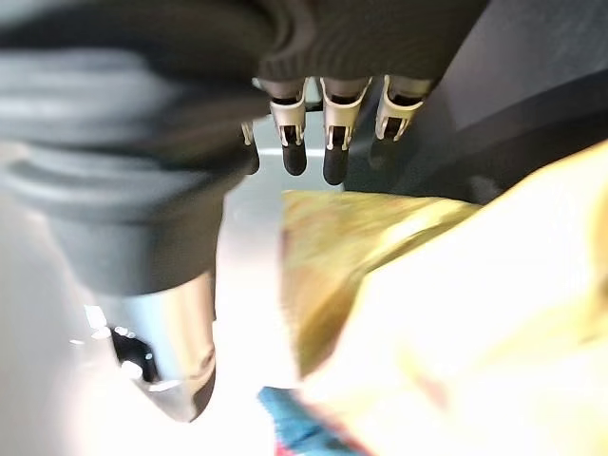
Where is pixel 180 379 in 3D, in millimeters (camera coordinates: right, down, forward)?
(-29, 36, 79)

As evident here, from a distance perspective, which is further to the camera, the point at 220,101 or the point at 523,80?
the point at 523,80

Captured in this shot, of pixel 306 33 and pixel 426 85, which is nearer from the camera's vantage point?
pixel 306 33

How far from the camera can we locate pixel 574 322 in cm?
9.7

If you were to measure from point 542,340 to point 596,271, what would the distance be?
0.028 m

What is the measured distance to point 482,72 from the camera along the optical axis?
169 mm

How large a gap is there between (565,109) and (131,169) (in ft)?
0.640

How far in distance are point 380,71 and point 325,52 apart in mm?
17

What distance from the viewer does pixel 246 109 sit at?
56 millimetres

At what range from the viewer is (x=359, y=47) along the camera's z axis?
0.063 m

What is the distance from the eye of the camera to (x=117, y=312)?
6.6 centimetres

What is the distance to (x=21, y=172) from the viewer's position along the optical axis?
0.161 ft

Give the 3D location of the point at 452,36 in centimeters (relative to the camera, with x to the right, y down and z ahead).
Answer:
(3.5, -4.4, 6.4)

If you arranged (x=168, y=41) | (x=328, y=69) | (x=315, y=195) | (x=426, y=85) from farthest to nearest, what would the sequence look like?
(x=315, y=195) → (x=426, y=85) → (x=328, y=69) → (x=168, y=41)

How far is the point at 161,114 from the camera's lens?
46 mm

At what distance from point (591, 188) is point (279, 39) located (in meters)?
0.115

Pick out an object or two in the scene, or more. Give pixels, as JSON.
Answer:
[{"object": "yellow bag", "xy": [455, 313]}]

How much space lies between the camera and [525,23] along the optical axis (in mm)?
150
